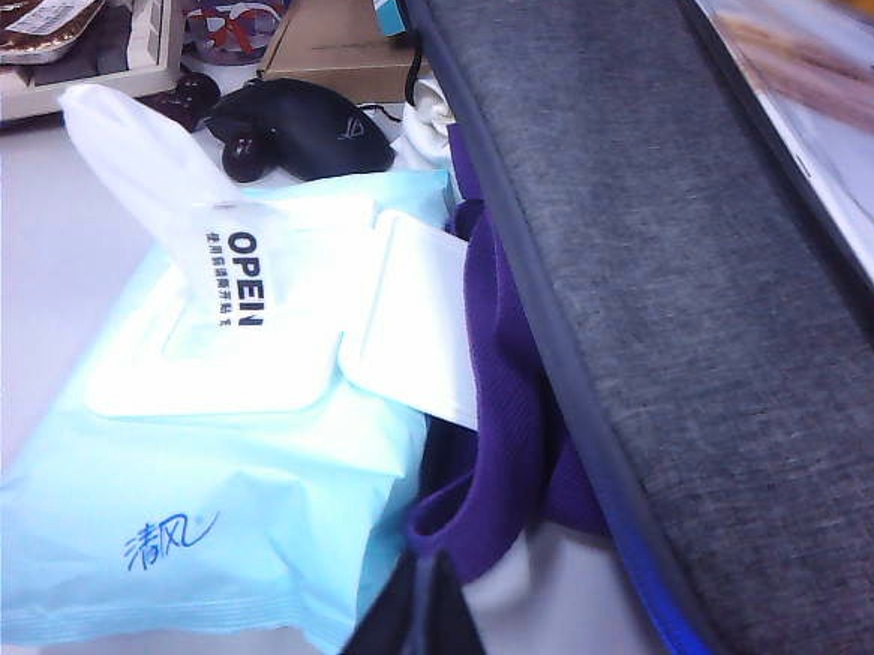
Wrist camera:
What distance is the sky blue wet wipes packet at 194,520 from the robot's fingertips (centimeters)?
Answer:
~11.0 cm.
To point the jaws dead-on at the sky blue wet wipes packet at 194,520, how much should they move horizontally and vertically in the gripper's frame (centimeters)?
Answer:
6.9 cm to the left / 6.3 cm down.
